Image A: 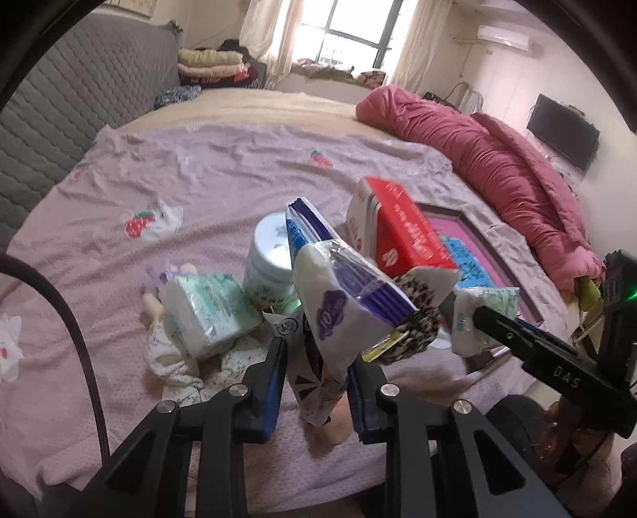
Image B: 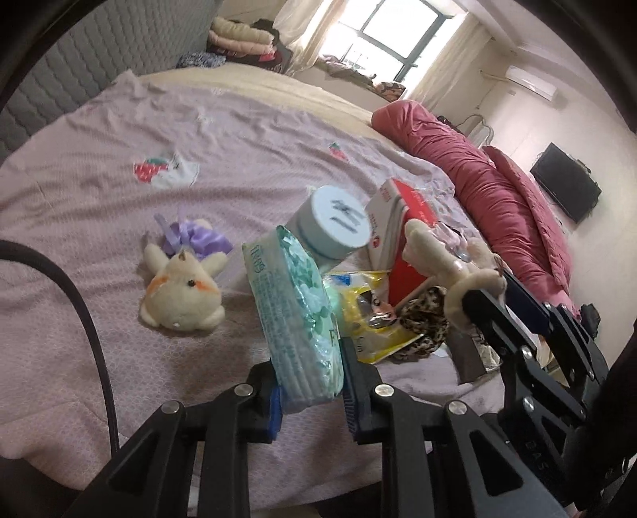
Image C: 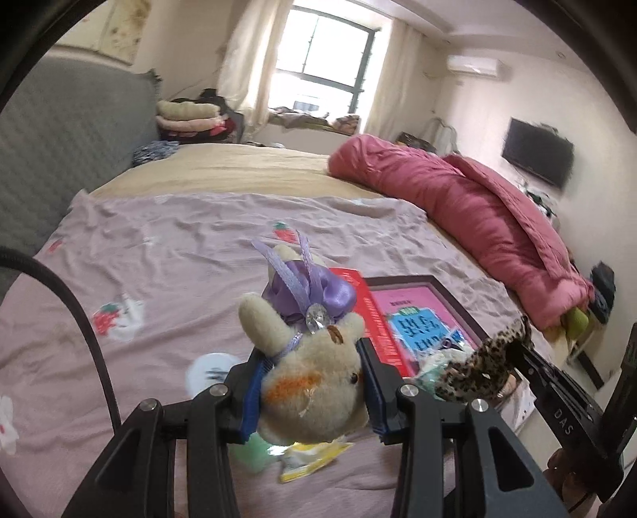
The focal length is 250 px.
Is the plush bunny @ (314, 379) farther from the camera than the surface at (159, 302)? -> no
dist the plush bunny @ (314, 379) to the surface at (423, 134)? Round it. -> about 387 cm
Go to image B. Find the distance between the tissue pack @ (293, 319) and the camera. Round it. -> about 9 cm
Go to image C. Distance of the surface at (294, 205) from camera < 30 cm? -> no
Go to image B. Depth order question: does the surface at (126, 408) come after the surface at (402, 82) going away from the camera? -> no
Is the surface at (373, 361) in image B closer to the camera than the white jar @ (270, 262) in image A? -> no
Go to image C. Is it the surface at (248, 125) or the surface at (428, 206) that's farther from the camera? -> the surface at (248, 125)
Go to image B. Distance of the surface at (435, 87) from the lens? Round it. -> about 211 cm
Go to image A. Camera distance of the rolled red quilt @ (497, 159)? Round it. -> about 63 cm
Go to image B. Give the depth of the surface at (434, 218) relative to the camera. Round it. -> about 29 cm
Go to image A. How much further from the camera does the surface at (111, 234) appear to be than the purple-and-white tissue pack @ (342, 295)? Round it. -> about 16 cm
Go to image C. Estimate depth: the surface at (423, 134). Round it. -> about 289 cm
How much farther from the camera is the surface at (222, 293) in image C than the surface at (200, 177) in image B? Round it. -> 10 cm
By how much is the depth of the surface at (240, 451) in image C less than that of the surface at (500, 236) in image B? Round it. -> 52 cm
